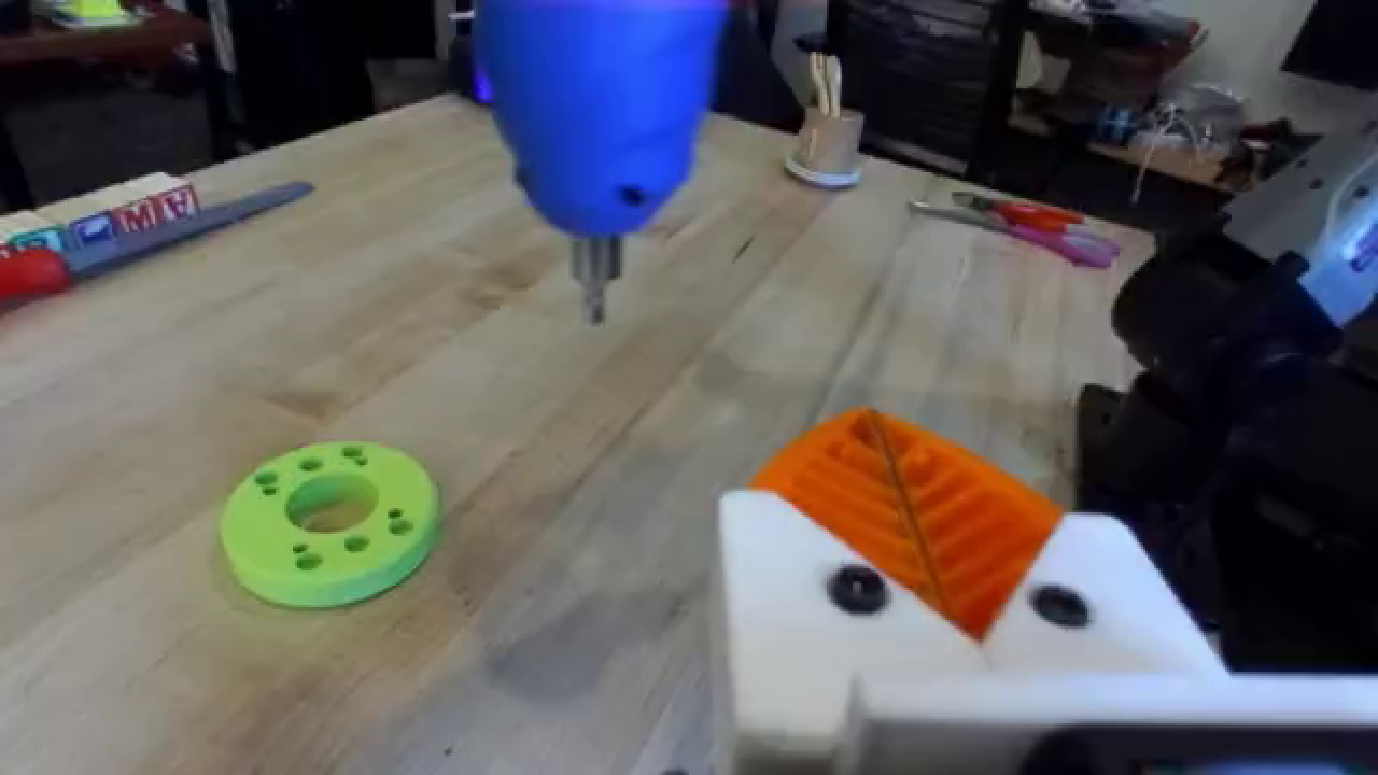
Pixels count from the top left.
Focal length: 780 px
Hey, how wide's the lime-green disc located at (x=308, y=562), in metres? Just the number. 0.088
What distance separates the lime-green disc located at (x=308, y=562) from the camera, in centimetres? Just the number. 32.6
